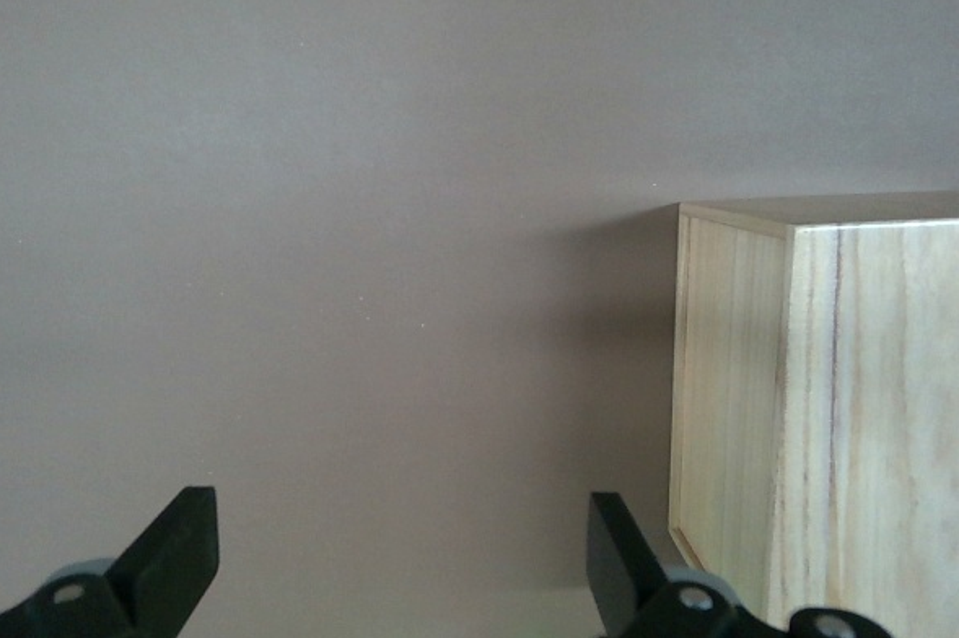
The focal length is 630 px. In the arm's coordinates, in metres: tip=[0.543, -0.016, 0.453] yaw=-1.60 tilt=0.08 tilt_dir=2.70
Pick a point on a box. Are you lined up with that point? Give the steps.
Box: at (827, 414)
Where the gripper would land: (447, 279)
Offset right in the image ~ 0.255 m
Offset up in the image ~ -0.064 m
Image right, in the arm's axes = (cos(yaw), sin(yaw)) = (cos(-1.60), sin(-1.60)) = (-0.029, -1.000)
Image up, in the arm's axes = (-sin(yaw), cos(yaw)) = (1.000, -0.029)
Move = offset right * image right + offset up * image up = 0.255 * (-0.029, -1.000) + (-0.064) * (1.000, -0.029) = (-0.071, -0.253) m
New position = tip + move = (0.543, -0.016) + (-0.071, -0.253) = (0.472, -0.269) m
Length of the move = sqrt((-0.071)**2 + (-0.253)**2) = 0.263 m
Lined up (within 0.02 m)? 0.263 >= 0.02, so no
